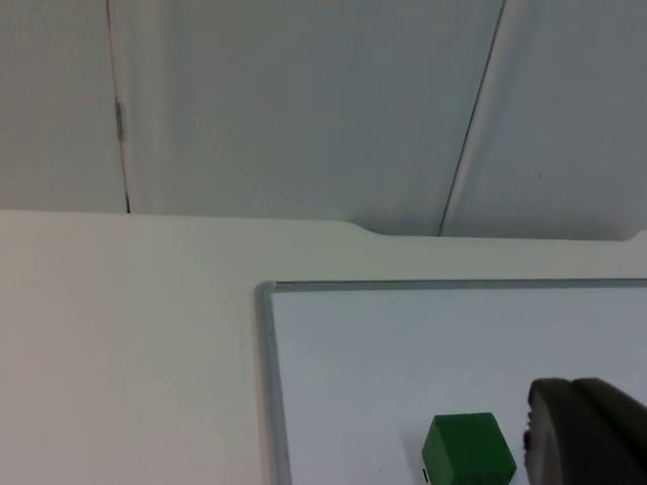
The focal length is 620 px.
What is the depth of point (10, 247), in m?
0.658
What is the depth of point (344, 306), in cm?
64.3
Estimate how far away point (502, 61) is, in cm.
67.8
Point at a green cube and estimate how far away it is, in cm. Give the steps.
Position in the image: (467, 449)
Edges: (422, 448), (509, 448)
Size in pixels = 509 - 422 = 87 px
True size ≈ 6.9 cm
Depth = focal length × true size / size in pixels = 620 × 6.9 / 87 = 49.2 cm
